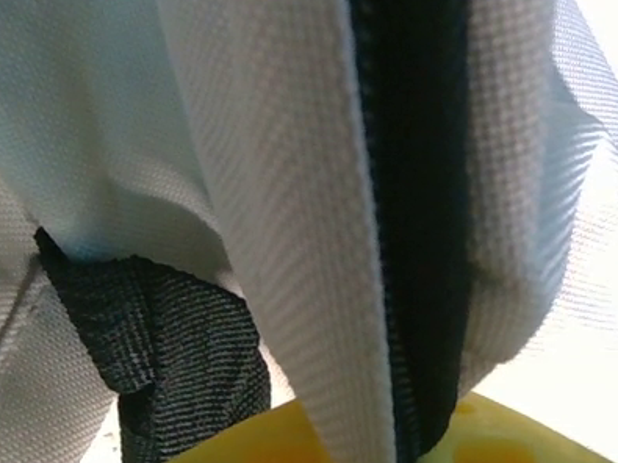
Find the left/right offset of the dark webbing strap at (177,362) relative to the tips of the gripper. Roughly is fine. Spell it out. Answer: Left: four centimetres
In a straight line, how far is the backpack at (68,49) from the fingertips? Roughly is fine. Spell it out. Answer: Eight centimetres
